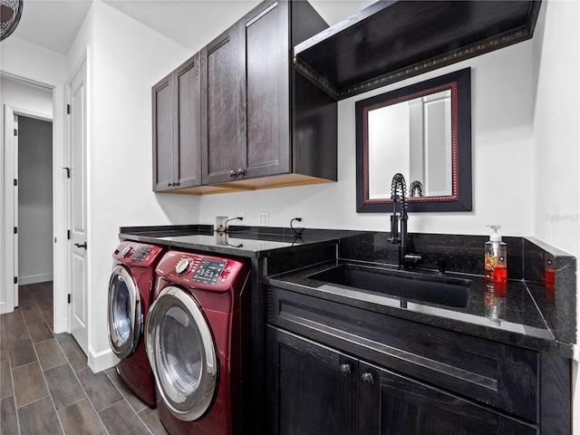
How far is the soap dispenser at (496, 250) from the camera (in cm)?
108.6
